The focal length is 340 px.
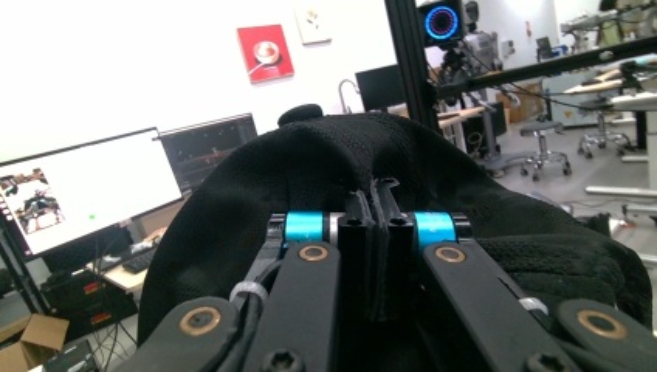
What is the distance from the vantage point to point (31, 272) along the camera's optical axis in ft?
7.585

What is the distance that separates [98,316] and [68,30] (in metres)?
1.960

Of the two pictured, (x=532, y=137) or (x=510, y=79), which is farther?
(x=532, y=137)

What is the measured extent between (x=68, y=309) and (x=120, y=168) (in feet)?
4.556

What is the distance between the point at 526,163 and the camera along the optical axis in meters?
3.152

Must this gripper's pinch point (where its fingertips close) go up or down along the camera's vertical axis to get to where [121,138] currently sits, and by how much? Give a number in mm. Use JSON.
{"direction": "up", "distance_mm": 208}

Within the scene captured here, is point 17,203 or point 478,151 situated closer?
point 17,203

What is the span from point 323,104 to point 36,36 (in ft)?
7.610

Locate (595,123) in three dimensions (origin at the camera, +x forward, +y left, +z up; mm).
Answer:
(3640, -2913, 683)

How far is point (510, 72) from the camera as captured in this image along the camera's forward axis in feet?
3.234

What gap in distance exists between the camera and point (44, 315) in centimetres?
212.4

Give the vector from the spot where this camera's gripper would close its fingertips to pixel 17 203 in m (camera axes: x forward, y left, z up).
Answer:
(1.086, 1.127, -0.057)

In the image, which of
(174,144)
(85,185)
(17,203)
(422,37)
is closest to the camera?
(422,37)

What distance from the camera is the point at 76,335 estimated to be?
219.0 cm

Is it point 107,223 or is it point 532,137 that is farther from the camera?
point 532,137

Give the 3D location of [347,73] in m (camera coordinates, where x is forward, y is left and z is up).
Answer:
(3.693, -0.209, 1.232)

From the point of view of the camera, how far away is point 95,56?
2.395 metres

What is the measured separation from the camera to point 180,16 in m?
2.721

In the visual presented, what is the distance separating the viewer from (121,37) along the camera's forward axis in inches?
97.73

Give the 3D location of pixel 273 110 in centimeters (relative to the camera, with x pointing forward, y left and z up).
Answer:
(328.3, 53.9, 73.2)

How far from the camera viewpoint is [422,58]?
1.194 metres

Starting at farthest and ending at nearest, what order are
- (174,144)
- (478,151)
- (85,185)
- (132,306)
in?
(478,151), (132,306), (174,144), (85,185)

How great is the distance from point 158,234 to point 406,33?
1.359 m

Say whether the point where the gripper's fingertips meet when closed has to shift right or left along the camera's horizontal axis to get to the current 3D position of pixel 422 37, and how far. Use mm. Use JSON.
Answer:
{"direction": "right", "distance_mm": 288}

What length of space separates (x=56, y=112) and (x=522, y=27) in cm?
550.1

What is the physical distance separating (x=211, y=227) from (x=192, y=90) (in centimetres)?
302.8

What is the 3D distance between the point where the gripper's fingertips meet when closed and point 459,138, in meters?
2.716
